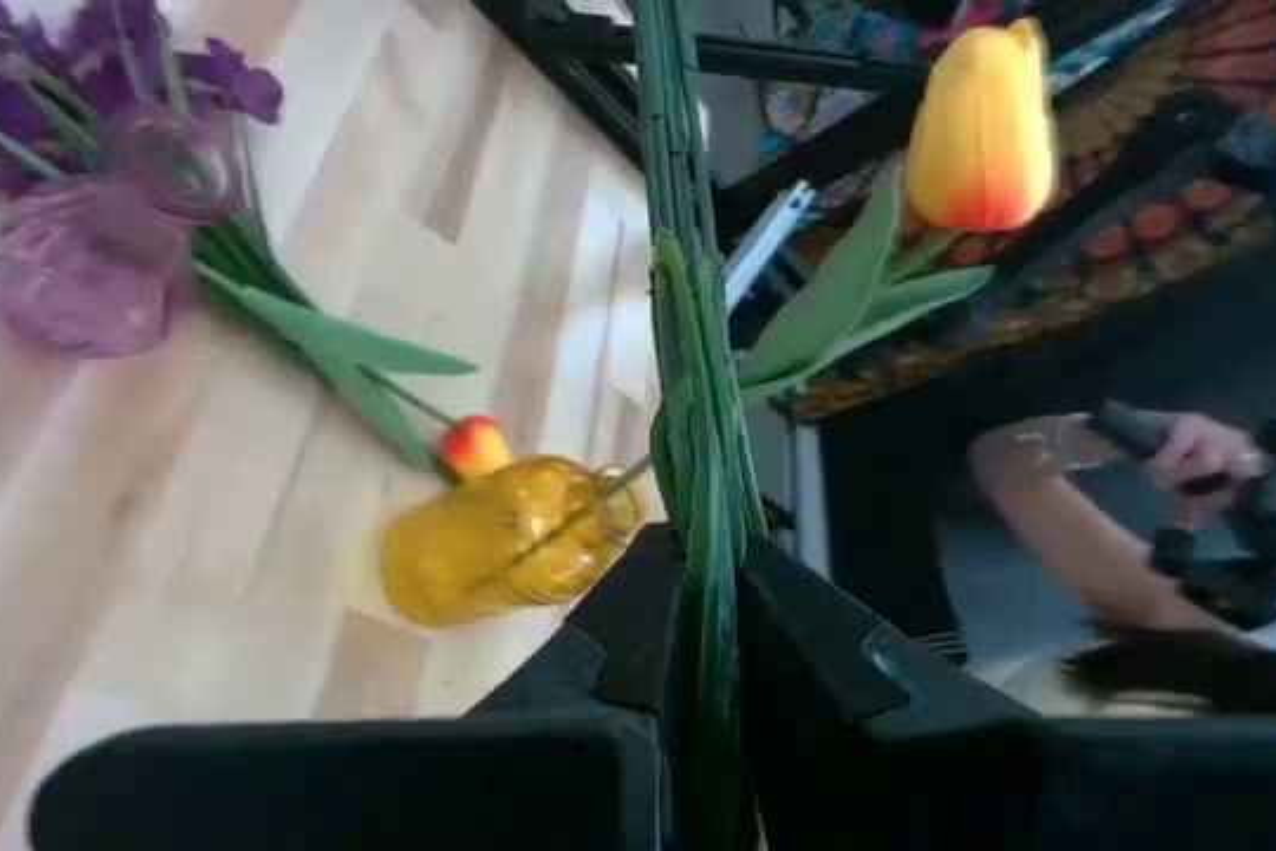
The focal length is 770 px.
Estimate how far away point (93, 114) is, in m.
0.305
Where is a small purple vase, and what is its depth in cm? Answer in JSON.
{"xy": [88, 244], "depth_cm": 22.7}
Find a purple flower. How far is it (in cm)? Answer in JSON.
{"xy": [239, 86], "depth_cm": 35.4}
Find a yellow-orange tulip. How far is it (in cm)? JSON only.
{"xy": [981, 166], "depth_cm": 16.8}
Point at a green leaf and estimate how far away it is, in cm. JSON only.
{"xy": [818, 317], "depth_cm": 22.0}
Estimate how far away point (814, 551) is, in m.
2.214
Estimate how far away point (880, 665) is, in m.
0.065
